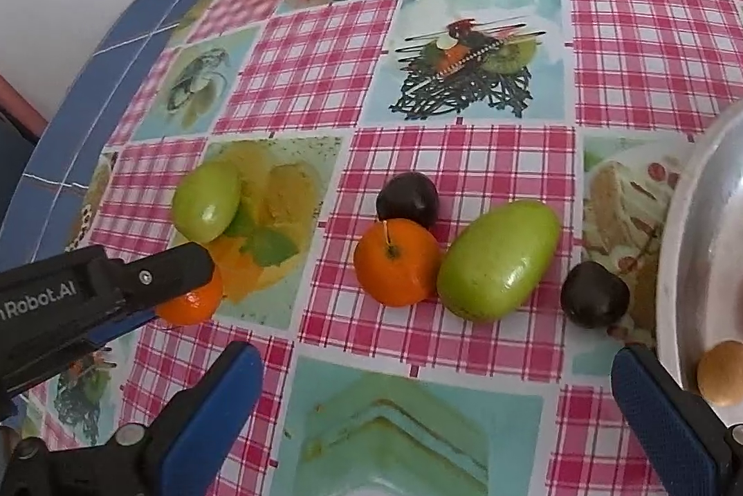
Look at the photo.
**Any idea which is longer in real life, the dark fruit @ (593, 295) or the green mango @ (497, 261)?
(A) the dark fruit
(B) the green mango**
(B) the green mango

**Given that the orange @ (397, 258) won't move, must the dark fruit @ (593, 295) go left or right to reach it?
(A) right
(B) left**
(B) left

**Would the green mango need to be nudged right or left to be horizontally centred in the image?
(A) left
(B) right**
(A) left

